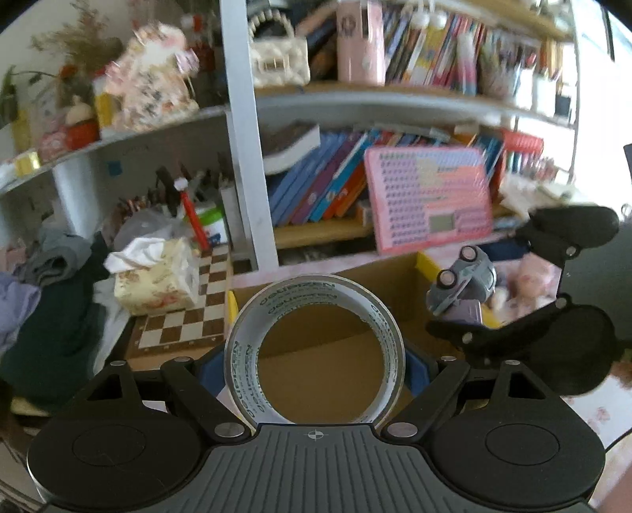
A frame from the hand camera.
distance camera the point at 296,236
Answer in cm. Leave out the unit.
58.7
distance camera the tape roll at 315,351
Answer in cm. Leave out the unit.
37.4
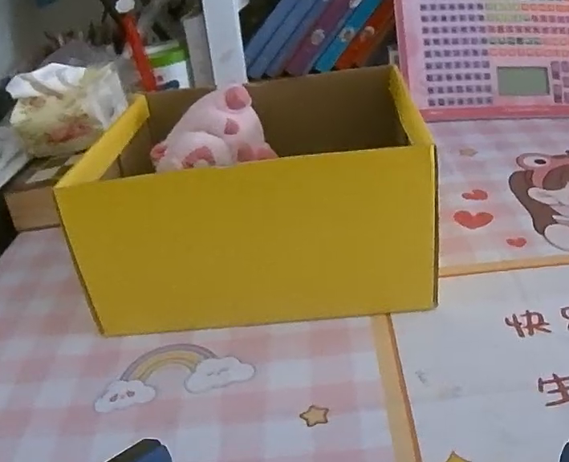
distance camera the yellow cardboard box at 253,234
Answer in cm. Leave out the unit.
37.1
distance camera the pink plush pig at 213,139
Answer in cm. Leave out the unit.
46.9
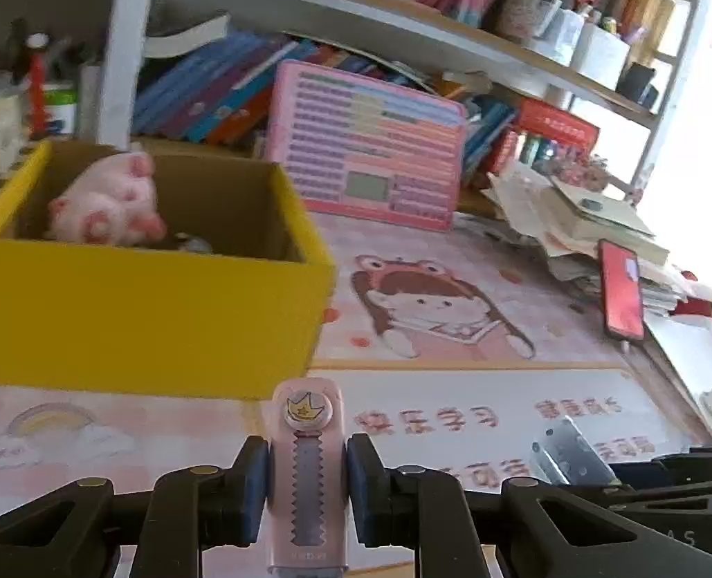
distance camera the crown sticker at 307,408
Answer in cm. Leave out the unit.
13.1
distance camera the yellow cardboard box at 149,309
Answer in cm. Leave out the unit.
30.6
